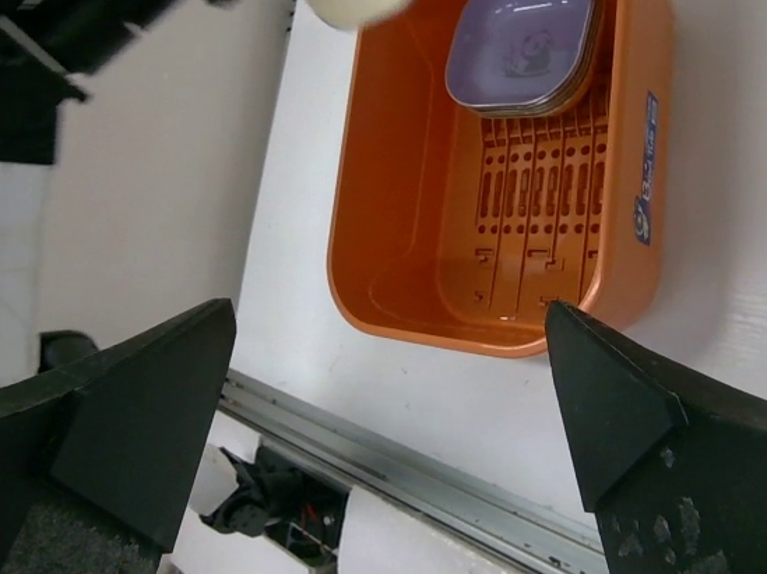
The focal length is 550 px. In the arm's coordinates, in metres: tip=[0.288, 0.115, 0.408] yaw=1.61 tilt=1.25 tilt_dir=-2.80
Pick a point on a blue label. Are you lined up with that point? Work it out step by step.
Blue label: at (643, 201)
Where the gripper would land, going straight down: (737, 362)
Offset right in the picture ≈ -0.028 m
Offset up in the picture ≈ 0.116 m
Picture right, in the arm's axes = (cos(yaw), sin(yaw)) = (cos(1.61), sin(1.61)) = (-0.039, 0.999)
Picture up, in the arm's axes = (-sin(yaw), cos(yaw)) = (-0.999, -0.039)
Move = offset right * picture right + offset up * picture up = -0.028 * (-0.039, 0.999) + 0.116 * (-0.999, -0.039) = (-0.115, -0.032) m
Target = tip + move = (0.288, 0.115) + (-0.115, -0.032) = (0.173, 0.083) m
Length of the move = sqrt((-0.115)^2 + (-0.032)^2) = 0.119 m
Lined up (within 0.02 m)? 0.119 >= 0.02, so no
